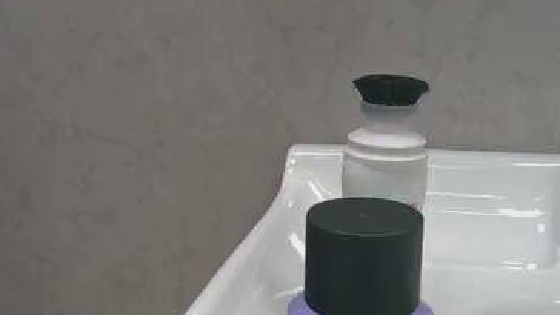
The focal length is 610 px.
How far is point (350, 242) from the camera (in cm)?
15.5
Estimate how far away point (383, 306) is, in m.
0.16
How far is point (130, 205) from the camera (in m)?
0.58
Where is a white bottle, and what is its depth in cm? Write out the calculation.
Location: (383, 162)
Opposite edges: (348, 136), (424, 143)
Apparent size = √((424 − 348)² + (143 − 136)²) = 76 px
Real size ≈ 3.5 cm
Depth = focal length × real size ÷ apparent size = 610 × 3.5 ÷ 76 = 28.1 cm
